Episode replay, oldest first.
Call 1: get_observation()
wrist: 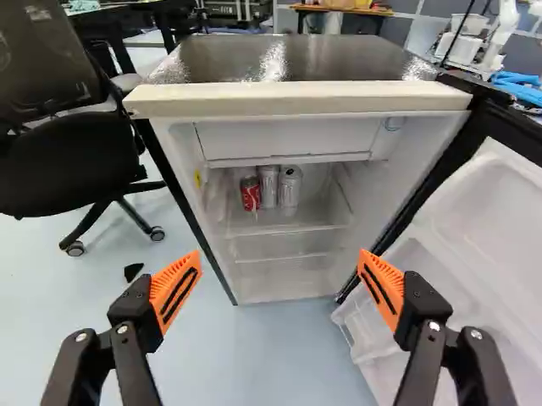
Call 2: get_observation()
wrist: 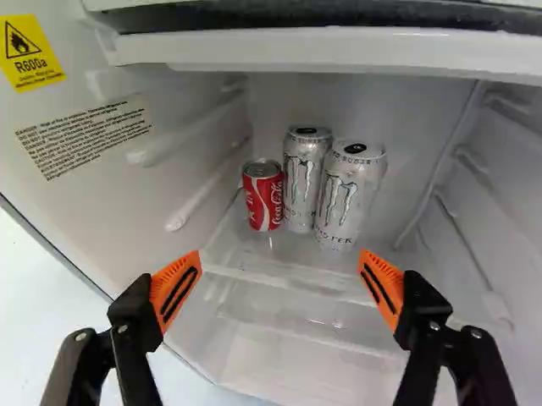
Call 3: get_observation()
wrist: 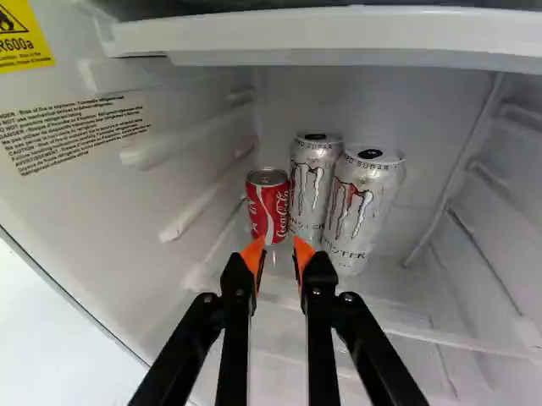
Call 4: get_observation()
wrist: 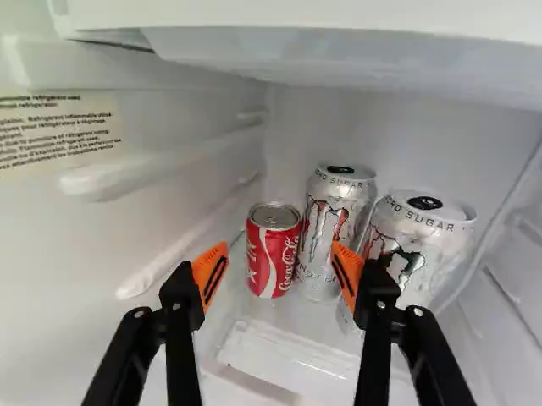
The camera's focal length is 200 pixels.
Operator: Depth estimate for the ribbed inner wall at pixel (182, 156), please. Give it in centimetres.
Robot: 17.1 centimeters
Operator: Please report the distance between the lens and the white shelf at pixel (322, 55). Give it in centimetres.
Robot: 7.2 centimeters
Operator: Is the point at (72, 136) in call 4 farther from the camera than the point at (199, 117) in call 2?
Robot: no
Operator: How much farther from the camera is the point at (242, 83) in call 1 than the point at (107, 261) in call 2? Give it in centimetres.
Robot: 8.5 centimeters
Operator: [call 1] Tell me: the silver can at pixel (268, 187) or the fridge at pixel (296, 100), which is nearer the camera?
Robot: the fridge
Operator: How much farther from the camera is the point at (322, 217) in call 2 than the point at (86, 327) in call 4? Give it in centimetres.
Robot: 13.2 centimeters
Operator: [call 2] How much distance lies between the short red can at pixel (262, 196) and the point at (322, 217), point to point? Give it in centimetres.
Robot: 8.5 centimeters
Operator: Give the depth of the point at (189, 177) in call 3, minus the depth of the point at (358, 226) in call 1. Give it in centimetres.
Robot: -37.7 centimeters
